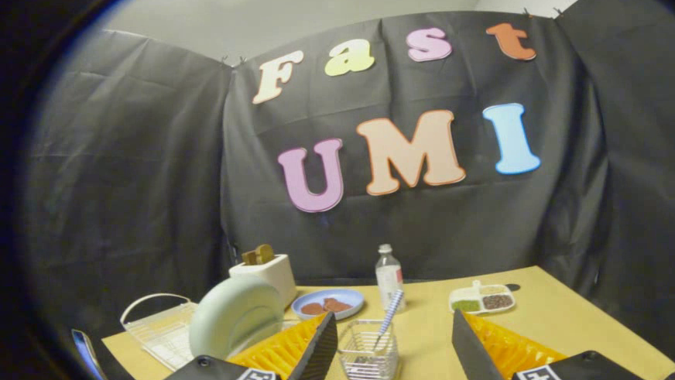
Prompt: What's the z-distance of the white divided dish at [481, 299] from the camera?
(1) 465 millimetres
(2) 184 millimetres
(3) 116 millimetres
(4) 292 millimetres
Response: (1) 465 millimetres

Prompt: Depth reading at the blue plate at [328, 304]?
(1) 4853 millimetres
(2) 2469 millimetres
(3) 639 millimetres
(4) 1256 millimetres
Response: (3) 639 millimetres

Prompt: How far into the scene is the white toaster at [267, 271], counting from the camera?
(1) 288 millimetres
(2) 658 millimetres
(3) 435 millimetres
Response: (2) 658 millimetres

Prompt: What's the spatial distance between the white divided dish at [481, 299] and the striped spoon at [389, 313]?
(1) 294 millimetres
(2) 461 millimetres
Response: (1) 294 millimetres

Prompt: The pale green plate at [236, 315] further away than the surface at [495, 200]?
(1) No
(2) Yes
Response: (1) No

